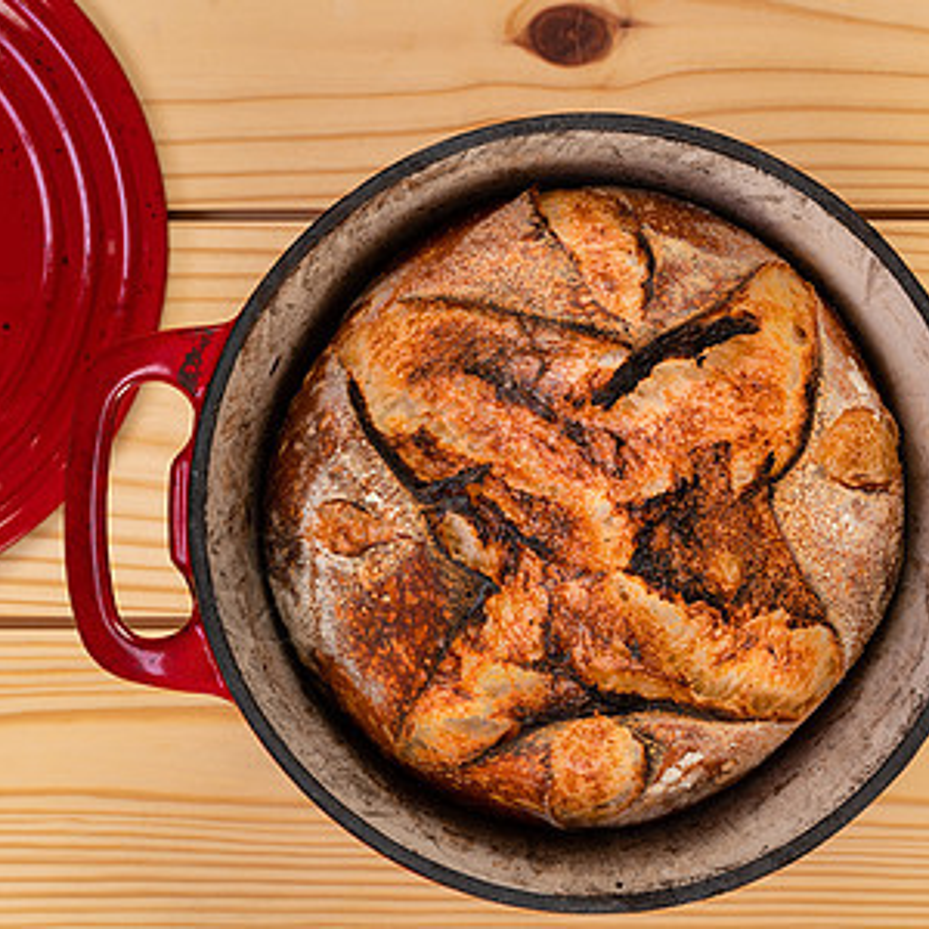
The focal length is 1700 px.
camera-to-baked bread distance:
538 millimetres.
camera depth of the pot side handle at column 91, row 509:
581 millimetres.
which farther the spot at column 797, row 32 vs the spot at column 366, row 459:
The spot at column 797, row 32.
